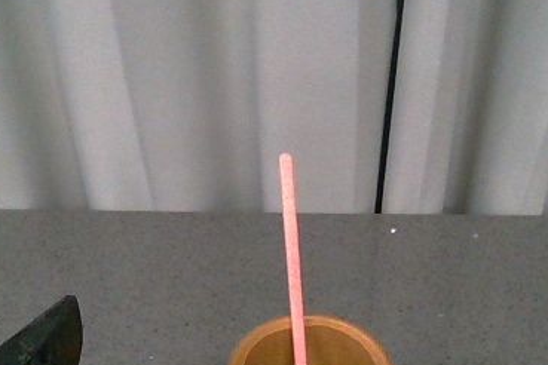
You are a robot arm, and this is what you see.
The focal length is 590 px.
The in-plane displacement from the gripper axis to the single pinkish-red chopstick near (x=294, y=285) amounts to 0.007 m right and 0.130 m down.
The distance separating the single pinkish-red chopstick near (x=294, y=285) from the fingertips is 0.208 m.
